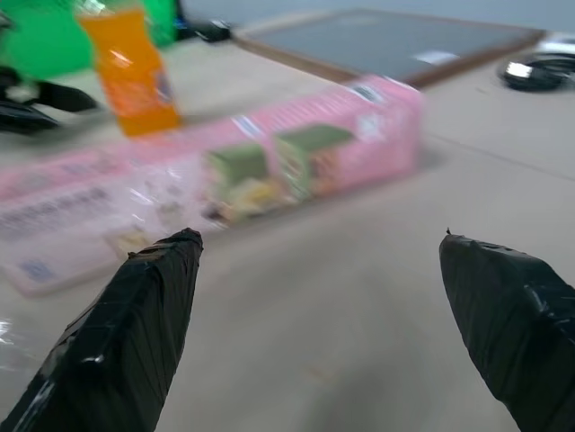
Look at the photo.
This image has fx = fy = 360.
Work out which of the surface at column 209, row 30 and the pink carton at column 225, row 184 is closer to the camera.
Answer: The pink carton at column 225, row 184
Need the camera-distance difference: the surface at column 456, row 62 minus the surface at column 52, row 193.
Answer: 202 millimeters
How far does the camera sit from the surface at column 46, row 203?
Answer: 180 millimeters
